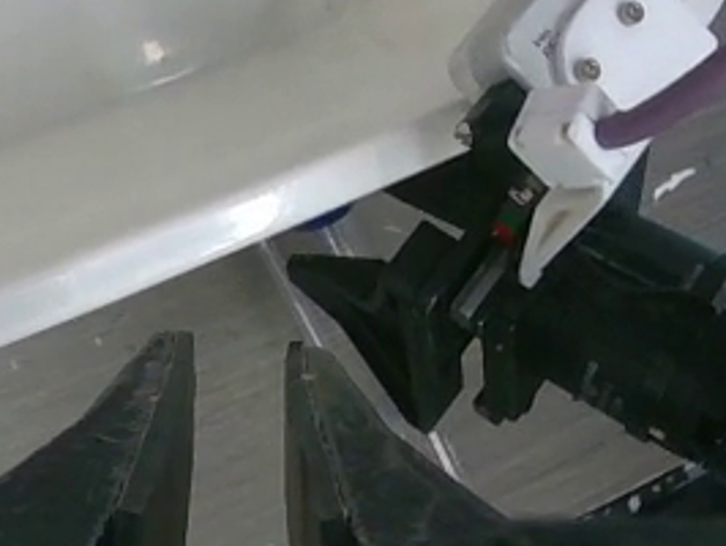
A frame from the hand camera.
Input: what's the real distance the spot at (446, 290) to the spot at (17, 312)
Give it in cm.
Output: 11.3 cm.
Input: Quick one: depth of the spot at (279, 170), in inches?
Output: 10.4 in.
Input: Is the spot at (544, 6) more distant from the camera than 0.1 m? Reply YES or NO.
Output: YES.
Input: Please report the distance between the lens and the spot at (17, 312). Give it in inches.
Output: 9.0 in.
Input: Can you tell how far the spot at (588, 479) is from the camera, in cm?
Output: 56.7 cm.
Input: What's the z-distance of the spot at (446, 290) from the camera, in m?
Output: 0.287 m.
